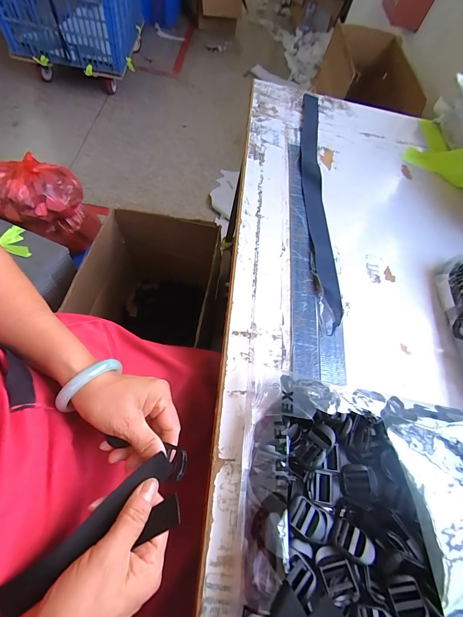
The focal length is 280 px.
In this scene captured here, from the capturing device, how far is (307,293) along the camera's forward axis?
0.43m

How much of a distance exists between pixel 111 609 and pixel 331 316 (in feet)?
1.24

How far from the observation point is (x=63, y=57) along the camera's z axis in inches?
58.57

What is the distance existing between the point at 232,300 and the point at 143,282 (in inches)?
32.29

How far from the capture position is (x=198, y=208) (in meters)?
1.48

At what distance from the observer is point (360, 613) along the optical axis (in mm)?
248

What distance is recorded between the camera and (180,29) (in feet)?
6.17

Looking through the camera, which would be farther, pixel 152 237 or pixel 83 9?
pixel 83 9

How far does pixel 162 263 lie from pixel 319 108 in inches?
27.22

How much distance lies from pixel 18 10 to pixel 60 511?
210.5cm

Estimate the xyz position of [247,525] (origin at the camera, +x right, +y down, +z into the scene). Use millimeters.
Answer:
(16, 209, 272)

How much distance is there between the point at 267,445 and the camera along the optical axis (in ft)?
1.00

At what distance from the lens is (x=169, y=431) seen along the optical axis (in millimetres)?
288

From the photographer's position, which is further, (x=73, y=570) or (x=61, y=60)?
(x=61, y=60)

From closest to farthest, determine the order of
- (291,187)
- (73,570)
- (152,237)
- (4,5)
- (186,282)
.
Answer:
(73,570)
(291,187)
(152,237)
(186,282)
(4,5)

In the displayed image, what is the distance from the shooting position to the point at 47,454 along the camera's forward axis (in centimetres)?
26.1

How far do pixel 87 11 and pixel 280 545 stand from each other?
6.857 ft

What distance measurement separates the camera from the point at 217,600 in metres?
0.26

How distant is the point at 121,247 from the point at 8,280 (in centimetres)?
77.1

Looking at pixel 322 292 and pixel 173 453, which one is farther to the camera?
pixel 322 292

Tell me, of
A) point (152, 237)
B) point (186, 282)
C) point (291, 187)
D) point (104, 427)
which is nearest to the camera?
point (104, 427)

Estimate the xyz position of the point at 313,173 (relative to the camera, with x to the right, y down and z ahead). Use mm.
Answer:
(164, -270, 562)

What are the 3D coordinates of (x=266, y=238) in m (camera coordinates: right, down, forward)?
(0.058, -0.115, 0.466)
